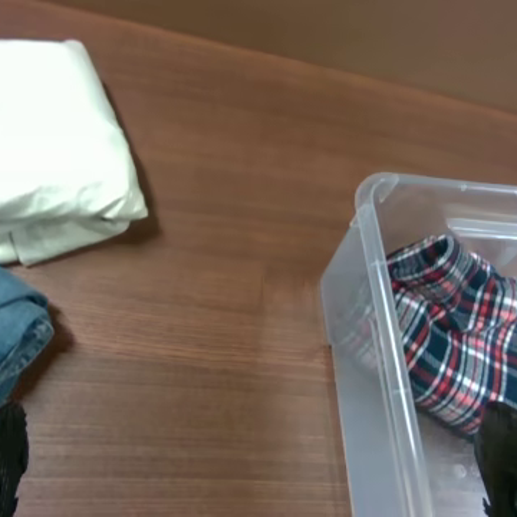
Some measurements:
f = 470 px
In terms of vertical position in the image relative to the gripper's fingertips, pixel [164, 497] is further down.
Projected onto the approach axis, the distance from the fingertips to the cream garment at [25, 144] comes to 290 mm.
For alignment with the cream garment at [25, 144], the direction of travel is left.
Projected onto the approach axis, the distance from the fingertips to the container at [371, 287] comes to 189 mm.
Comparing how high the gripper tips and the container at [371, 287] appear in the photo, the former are lower.
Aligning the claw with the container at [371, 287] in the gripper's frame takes 74 mm right and 75 mm down.
